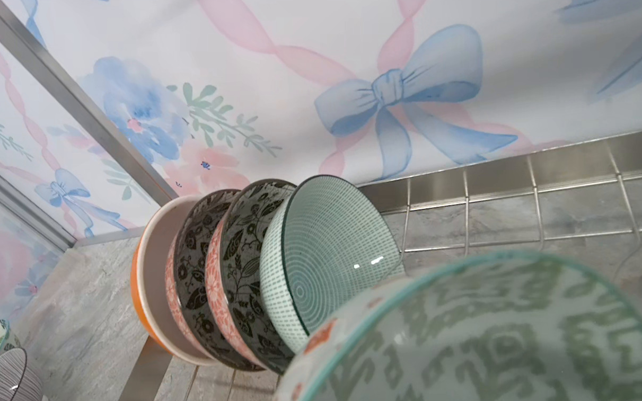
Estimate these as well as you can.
How far from the spot at (445, 134) is the spot at (244, 44)?
a. 20.5 cm
b. 9.5 cm
-> a
How far from the spot at (562, 269) is the spot at (209, 222)?
a. 9.4 cm
b. 18.1 cm
-> b
How far from the spot at (480, 134) is the spot at (168, 327)?
a. 139.9 cm
b. 30.8 cm
c. 84.5 cm
d. 51.0 cm
-> b
How far into the scene is the spot at (244, 44), counting from the camera?
a. 61.8 cm
b. 18.6 cm
c. 33.9 cm
-> c
I'd like the distance from the camera to the spot at (209, 222).
a. 34.2 cm
b. 52.9 cm
c. 81.9 cm
d. 22.1 cm
-> d
Find the distance between the spot at (445, 134) and the camera.
a. 75.7 cm
b. 36.3 cm
-> b
